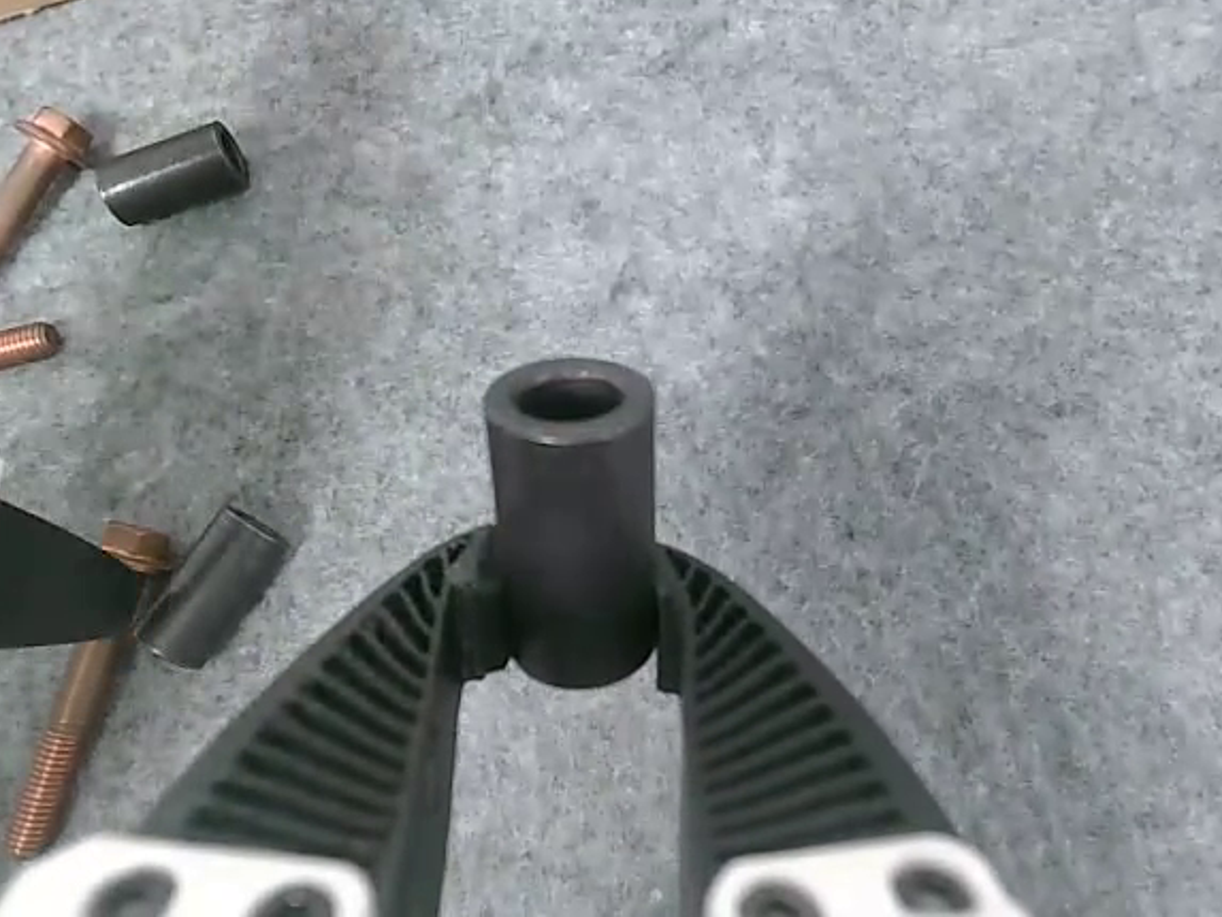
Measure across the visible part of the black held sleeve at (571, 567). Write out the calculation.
True span ≈ 4.1 cm
Opposite edges: (568, 357), (573, 687)
Apparent span = √((573 - 568)² + (687 - 357)²) = 330 px
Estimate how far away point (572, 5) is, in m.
0.28
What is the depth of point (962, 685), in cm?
20.9
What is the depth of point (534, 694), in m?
0.22
